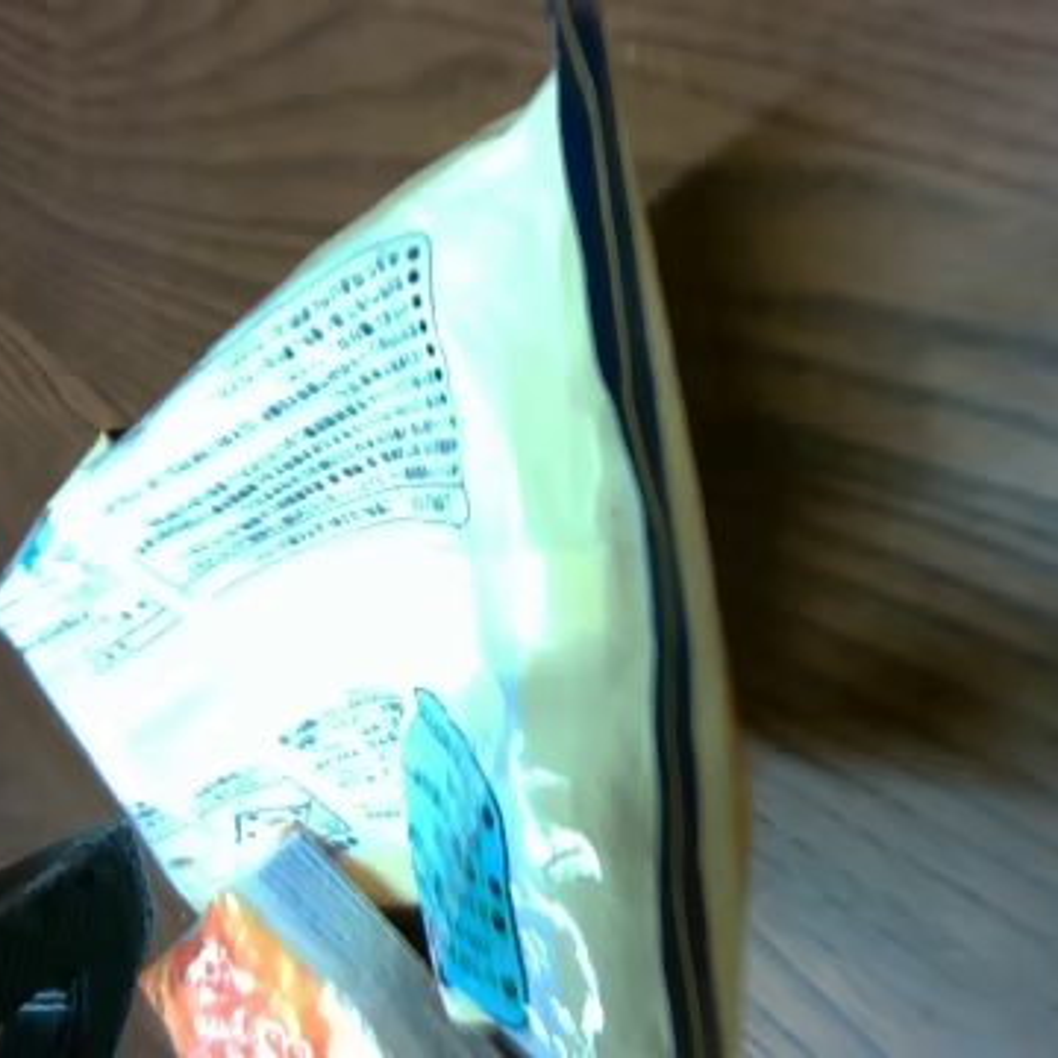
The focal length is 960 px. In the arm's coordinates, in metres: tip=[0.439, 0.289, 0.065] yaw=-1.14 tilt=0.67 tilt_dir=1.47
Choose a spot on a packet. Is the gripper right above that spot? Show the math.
Packet: at (354, 606)
Spot straight below the gripper: (677, 823)
Offset right in the picture: about -0.064 m
Offset up in the picture: about 0.015 m
Picture right, in the arm's axes = (cos(yaw), sin(yaw)) = (cos(-1.14), sin(-1.14)) = (0.418, -0.909)
Picture up, in the arm's axes = (-sin(yaw), cos(yaw)) = (0.909, 0.418)
Move = offset right * picture right + offset up * picture up = -0.064 * (0.418, -0.909) + 0.015 * (0.909, 0.418) = (-0.013, 0.064) m
Goal = tip + move = (0.439, 0.289) + (-0.013, 0.064) = (0.426, 0.353) m
Length of the move = sqrt((-0.013)^2 + 0.064^2) = 0.065 m
Lined up (within 0.02 m)? 0.065 >= 0.02, so no
